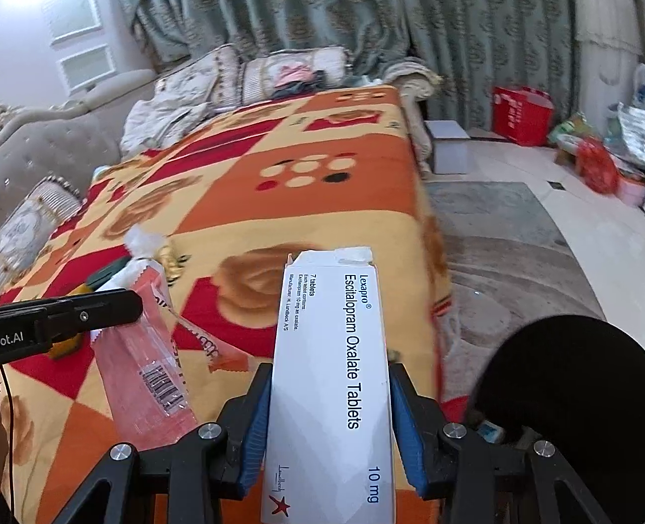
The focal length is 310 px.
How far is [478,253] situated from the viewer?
0.94 metres

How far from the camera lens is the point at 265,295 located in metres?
0.27

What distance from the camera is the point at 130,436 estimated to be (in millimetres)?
126

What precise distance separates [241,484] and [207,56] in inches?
90.22

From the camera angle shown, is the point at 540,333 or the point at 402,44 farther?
the point at 402,44

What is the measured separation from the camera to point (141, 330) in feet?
0.49

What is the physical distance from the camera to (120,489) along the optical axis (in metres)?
0.04

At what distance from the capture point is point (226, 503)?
0.14 m

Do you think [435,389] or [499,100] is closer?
[435,389]

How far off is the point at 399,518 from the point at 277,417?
0.10 m

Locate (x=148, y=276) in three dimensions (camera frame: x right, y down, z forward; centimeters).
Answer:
(-10.5, 0.7, 16.5)

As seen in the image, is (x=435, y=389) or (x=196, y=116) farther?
(x=196, y=116)

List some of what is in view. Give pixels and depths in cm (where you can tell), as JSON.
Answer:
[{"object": "white Escitalopram tablet box", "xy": [330, 389], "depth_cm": 10.1}, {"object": "patterned bed blanket", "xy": [303, 149], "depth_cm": 52.9}, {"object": "round black trash bin", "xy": [587, 419]}]

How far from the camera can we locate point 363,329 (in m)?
0.12

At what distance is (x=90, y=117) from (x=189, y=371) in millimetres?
1877

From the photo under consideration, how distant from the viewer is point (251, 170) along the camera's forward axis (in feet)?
1.66

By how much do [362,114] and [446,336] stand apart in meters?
0.59

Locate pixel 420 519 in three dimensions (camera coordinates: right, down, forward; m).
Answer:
(0.055, 0.140, 0.119)
